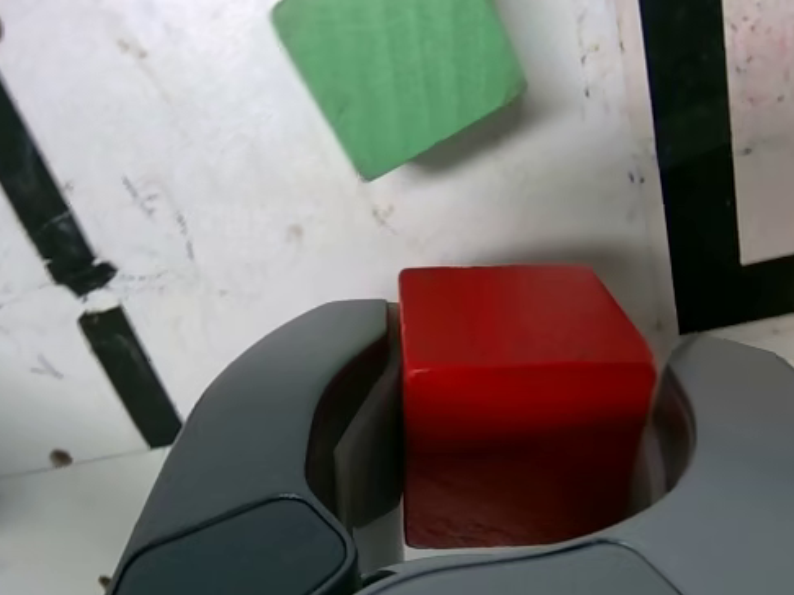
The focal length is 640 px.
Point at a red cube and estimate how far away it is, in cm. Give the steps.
Pixel: (523, 396)
Opposite edges: (404, 408), (653, 401)
Apparent size = √((653 − 404)² + (408 − 401)²) = 249 px
Real size ≈ 3.6 cm
Depth = focal length × real size / apparent size = 640 × 3.6 / 249 = 9.3 cm
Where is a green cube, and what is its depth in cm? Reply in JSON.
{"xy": [399, 69], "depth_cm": 13.4}
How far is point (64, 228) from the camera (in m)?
0.21
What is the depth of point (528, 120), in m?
0.17
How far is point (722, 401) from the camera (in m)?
0.08
